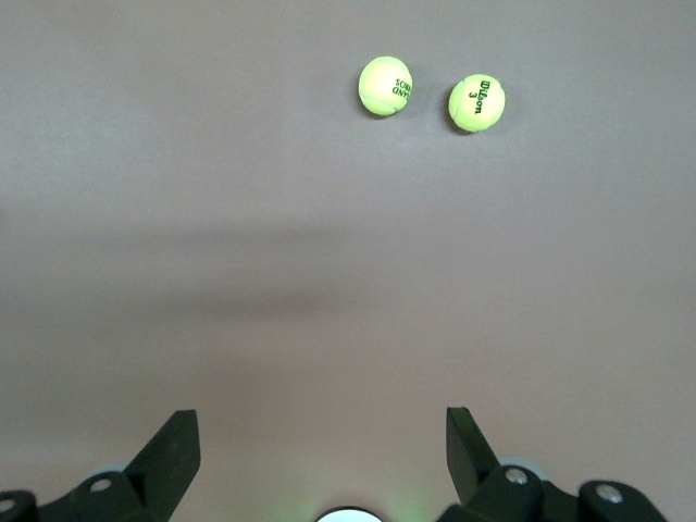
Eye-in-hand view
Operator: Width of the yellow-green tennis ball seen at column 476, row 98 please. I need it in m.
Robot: 0.067 meters
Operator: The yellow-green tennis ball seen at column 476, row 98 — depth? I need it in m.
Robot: 0.512 meters
